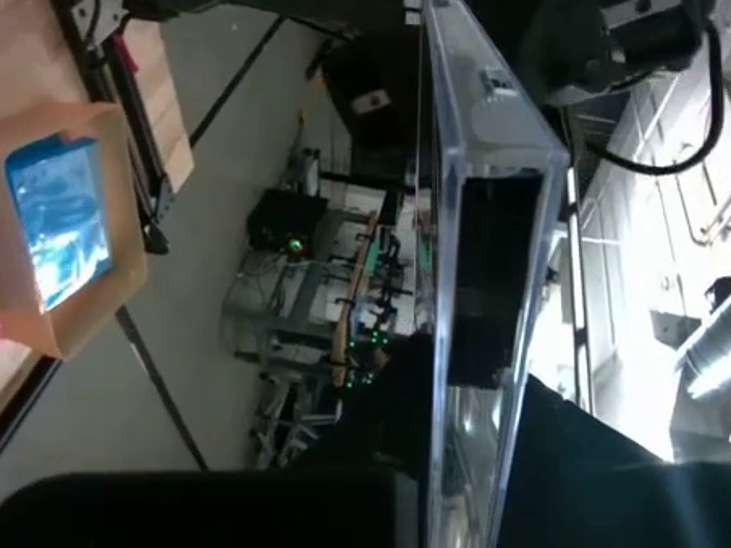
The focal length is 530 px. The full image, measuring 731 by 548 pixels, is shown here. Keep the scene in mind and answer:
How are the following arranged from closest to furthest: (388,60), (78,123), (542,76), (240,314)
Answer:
(542,76)
(388,60)
(78,123)
(240,314)

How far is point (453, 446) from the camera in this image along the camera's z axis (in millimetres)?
70

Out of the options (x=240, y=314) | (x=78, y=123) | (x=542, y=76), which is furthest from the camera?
(x=240, y=314)

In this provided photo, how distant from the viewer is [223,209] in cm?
330.3

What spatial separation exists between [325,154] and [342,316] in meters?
1.943

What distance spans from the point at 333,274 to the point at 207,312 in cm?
93.6

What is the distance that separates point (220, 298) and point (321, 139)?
2.125m

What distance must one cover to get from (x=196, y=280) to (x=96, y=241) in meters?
2.500

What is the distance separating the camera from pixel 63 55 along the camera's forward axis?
61.9 cm

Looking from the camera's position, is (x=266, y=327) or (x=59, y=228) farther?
(x=266, y=327)

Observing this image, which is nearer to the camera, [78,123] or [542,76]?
[542,76]

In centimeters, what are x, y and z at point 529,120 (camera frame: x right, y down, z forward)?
(1.9, -1.8, 6.0)

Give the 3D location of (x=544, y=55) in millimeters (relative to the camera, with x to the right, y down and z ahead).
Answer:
(78, -95, 224)

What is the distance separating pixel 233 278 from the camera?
3.667 meters

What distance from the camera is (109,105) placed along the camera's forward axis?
24.42 inches

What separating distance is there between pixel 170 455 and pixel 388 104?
10.965 ft

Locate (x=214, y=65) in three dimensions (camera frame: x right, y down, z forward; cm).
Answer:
(-78.5, -109.1, 280.6)

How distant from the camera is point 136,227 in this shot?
728mm

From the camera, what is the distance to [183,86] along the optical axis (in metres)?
2.553

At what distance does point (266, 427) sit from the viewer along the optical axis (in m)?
4.616

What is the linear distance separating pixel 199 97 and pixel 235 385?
7.206ft

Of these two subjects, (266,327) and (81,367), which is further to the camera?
(266,327)

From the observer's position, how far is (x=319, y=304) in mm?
3723
